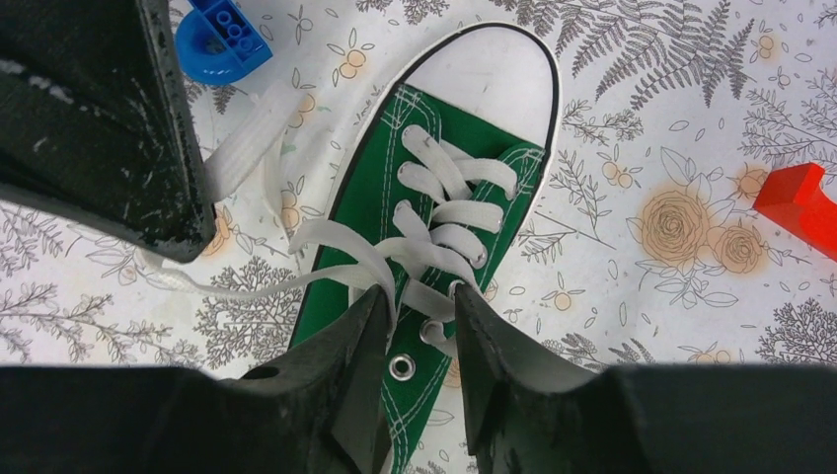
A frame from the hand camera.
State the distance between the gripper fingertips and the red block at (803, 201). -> 21.5 cm
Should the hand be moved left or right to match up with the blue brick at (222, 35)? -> left
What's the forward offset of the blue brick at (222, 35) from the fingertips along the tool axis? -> 12.4 cm
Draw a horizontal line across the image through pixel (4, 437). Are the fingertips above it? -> yes
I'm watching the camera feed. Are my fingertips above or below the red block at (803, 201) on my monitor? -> below
